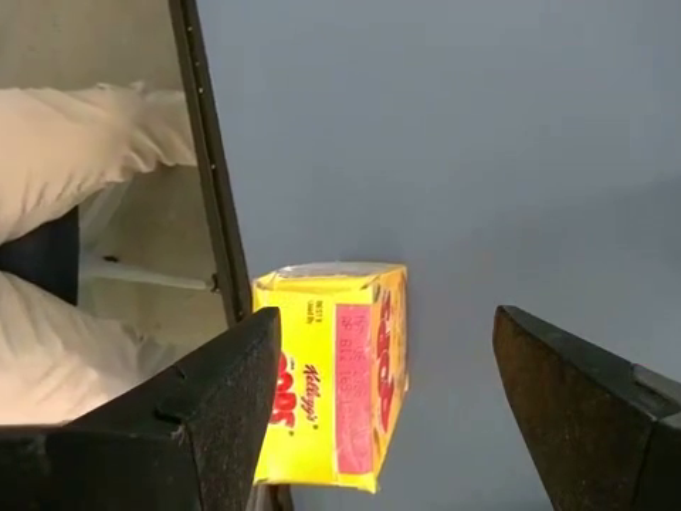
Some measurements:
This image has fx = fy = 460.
Question: If the end effector travels 0.018 m straight along where it's pointed, does it stop short of the yellow cereal box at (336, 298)?
A. No B. Yes
Answer: B

Question: How far is the yellow cereal box displaced sideways from the gripper fingers?
Answer: 0.016 m left.

